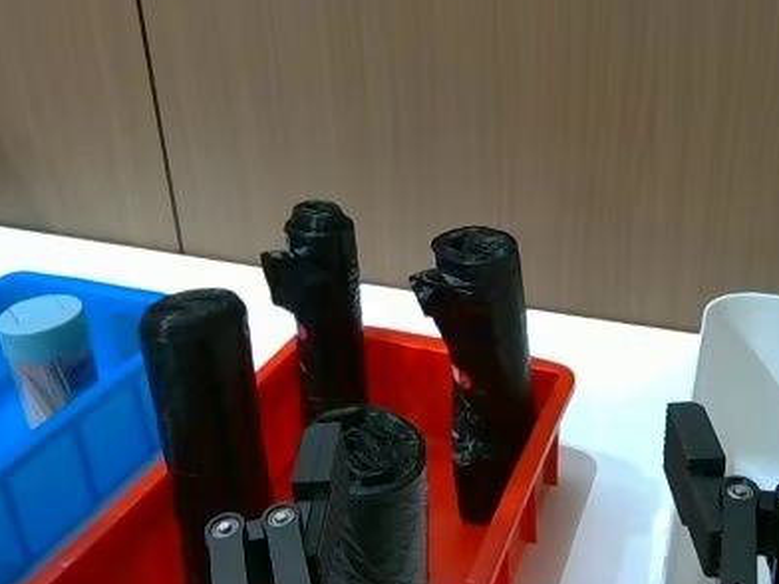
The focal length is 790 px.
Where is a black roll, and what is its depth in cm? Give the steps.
Location: (197, 348)
Edges: (166, 456), (263, 442)
Apparent span = √((263 − 166)² + (456 − 442)²) = 98 px
True span ≈ 4.1 cm
Depth = focal length × true span / apparent span = 790 × 4.1 / 98 = 33.1 cm
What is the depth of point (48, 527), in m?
0.414
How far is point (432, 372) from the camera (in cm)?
48.4
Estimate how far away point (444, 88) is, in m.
0.618
